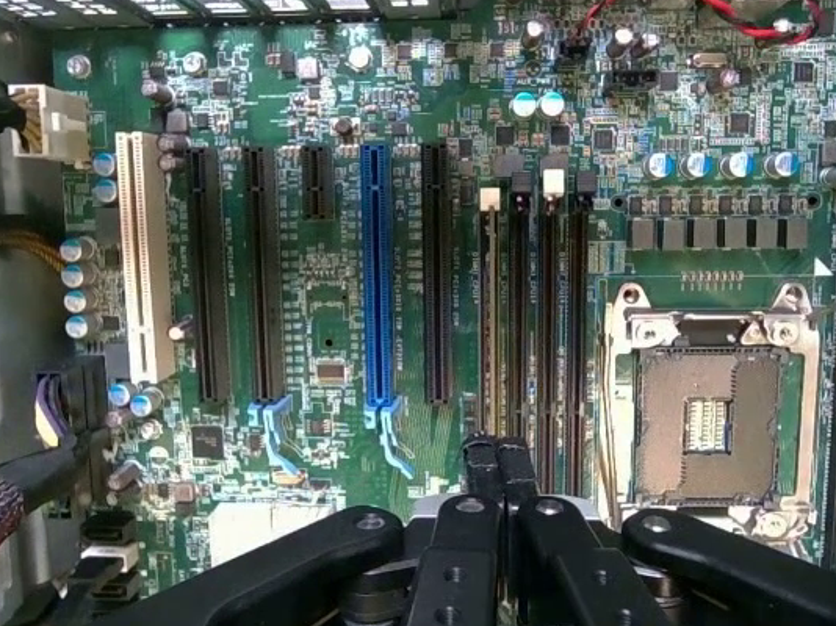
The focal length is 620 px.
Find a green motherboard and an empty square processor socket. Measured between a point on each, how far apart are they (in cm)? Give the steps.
Green motherboard: pixel (334, 301), depth ≈ 22.1 cm
Empty square processor socket: pixel (703, 421), depth ≈ 21.8 cm
Offset across the image ≈ 13.8 cm
Depth offset = 22.1 - 21.8 = 0.3 cm
Straight-line distance = √(offset across the image² + depth offset²) = √(13.8² + 0.3²) = 13.8 cm
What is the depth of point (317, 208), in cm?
20.8
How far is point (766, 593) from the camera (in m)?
0.085
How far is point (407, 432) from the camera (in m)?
0.224
